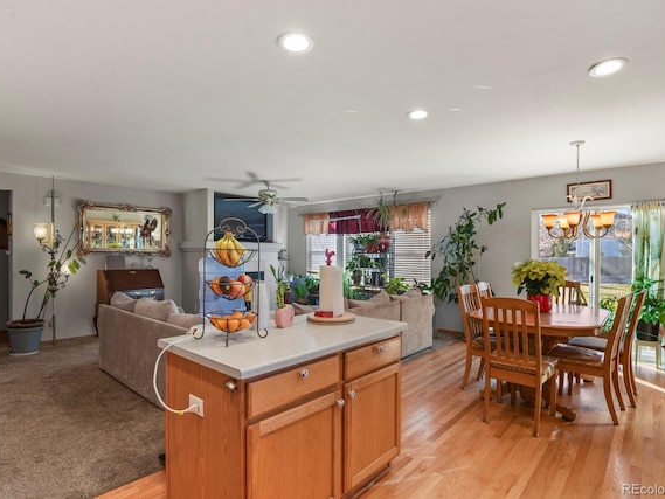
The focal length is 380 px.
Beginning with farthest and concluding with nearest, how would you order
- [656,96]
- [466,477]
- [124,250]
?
[124,250] > [656,96] > [466,477]

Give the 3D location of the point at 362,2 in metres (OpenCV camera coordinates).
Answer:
(0.13, -1.07, 1.67)

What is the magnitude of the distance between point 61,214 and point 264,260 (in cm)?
336

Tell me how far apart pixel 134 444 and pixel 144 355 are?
33.0 inches

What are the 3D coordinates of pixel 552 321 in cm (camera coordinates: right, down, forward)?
(172, 57, 306)

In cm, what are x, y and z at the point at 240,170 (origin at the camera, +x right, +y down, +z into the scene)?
(-119, -102, 491)

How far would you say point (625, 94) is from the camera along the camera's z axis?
2.64 metres

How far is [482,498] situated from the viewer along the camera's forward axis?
2066 mm

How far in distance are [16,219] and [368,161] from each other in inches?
193

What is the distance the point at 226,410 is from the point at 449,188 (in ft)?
18.3

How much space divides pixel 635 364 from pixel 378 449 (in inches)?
153

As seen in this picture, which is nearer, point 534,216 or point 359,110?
point 359,110

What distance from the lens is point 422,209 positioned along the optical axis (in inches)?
254

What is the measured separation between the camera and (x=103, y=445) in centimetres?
252

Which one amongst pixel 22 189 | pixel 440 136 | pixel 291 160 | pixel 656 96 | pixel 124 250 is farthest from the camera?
pixel 124 250

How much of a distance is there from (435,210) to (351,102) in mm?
4034

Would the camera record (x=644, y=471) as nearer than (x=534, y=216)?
Yes

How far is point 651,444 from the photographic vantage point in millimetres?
2645

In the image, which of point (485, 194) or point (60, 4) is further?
point (485, 194)

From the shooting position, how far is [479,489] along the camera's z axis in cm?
215

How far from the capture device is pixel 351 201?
756cm

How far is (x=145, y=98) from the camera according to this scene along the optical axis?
266cm

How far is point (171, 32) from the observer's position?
1867mm
